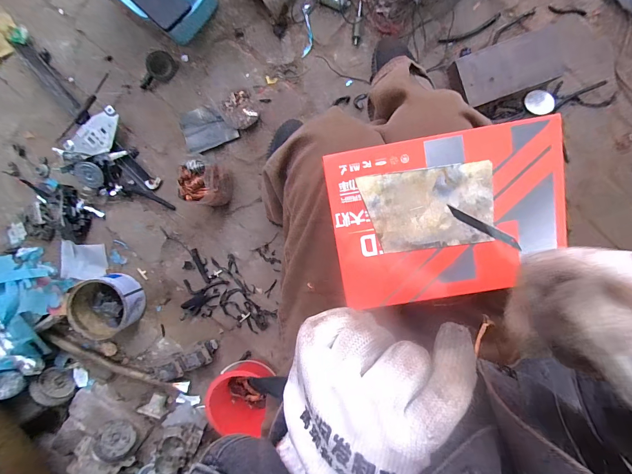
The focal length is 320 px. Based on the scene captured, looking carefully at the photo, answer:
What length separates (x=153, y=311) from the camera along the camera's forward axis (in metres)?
0.880

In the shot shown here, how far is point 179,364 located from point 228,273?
27.4 centimetres

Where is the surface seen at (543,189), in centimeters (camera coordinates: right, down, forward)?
(20.5, -4.2, 28.5)

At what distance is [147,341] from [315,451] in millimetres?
869

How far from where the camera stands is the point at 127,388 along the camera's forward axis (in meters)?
0.899

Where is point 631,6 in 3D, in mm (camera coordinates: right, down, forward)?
(693, -506, 695)

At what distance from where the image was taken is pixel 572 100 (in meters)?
0.763

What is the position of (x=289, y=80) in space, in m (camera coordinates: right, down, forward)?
(-0.067, -0.400, 0.809)

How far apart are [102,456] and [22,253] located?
59.0 centimetres

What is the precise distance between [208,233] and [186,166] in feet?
0.694

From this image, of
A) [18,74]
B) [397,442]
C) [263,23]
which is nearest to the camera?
[397,442]

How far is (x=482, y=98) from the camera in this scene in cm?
73.0

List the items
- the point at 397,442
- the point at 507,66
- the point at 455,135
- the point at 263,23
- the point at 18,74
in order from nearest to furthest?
the point at 397,442, the point at 455,135, the point at 507,66, the point at 263,23, the point at 18,74

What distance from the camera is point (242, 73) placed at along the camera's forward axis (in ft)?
2.663

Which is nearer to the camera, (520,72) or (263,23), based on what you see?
(520,72)

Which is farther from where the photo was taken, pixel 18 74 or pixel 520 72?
pixel 18 74

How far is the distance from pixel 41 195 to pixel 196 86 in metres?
0.518

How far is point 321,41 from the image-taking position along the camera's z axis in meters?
0.787

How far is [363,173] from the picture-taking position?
0.289 m

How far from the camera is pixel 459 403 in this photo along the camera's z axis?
0.478 ft

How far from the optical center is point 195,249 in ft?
2.817

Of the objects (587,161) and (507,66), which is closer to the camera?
(507,66)

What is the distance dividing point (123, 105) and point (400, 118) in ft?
2.577
